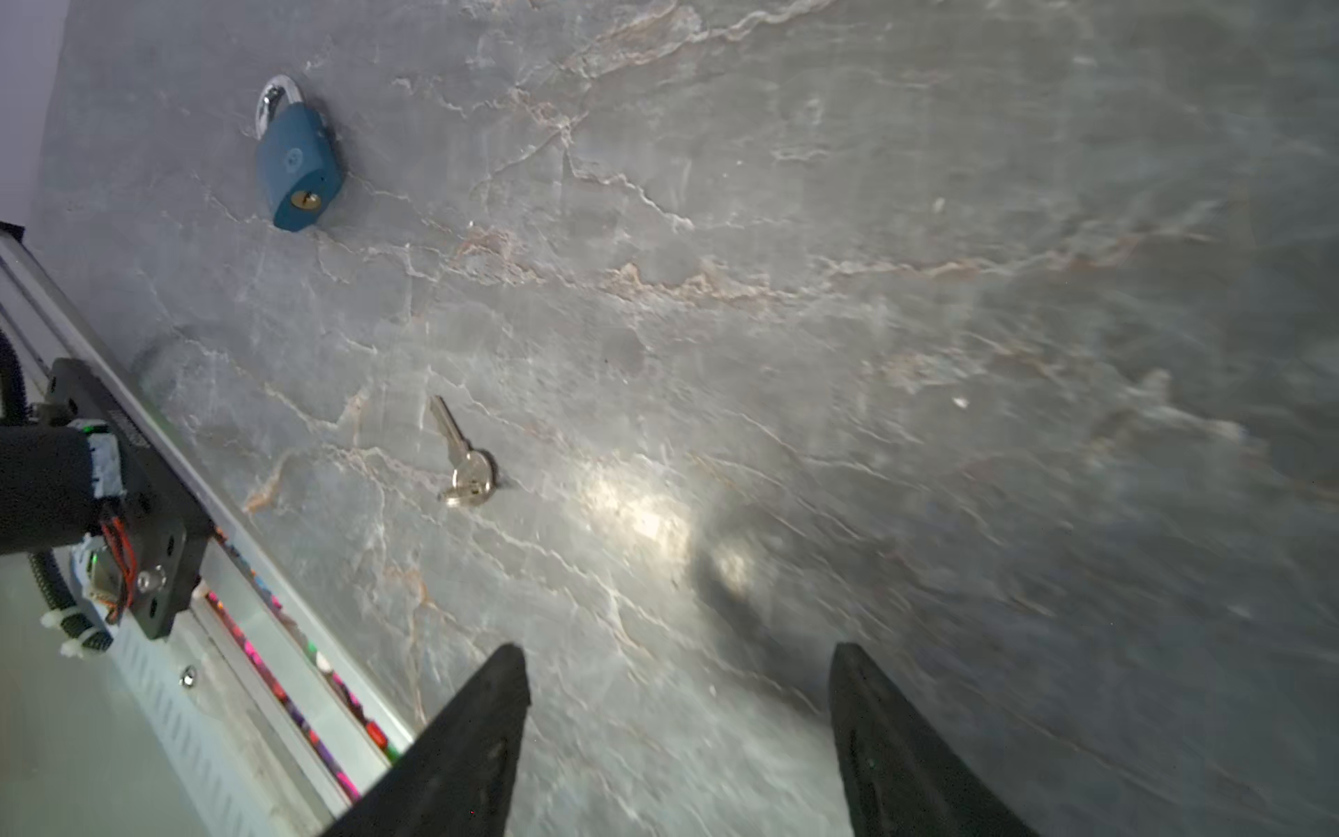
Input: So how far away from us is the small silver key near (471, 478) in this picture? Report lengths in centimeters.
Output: 16.6cm
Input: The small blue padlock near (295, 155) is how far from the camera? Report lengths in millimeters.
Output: 195mm
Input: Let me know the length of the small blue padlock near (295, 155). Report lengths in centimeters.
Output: 6.9cm
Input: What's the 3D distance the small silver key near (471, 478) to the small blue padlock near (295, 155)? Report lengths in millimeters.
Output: 151mm
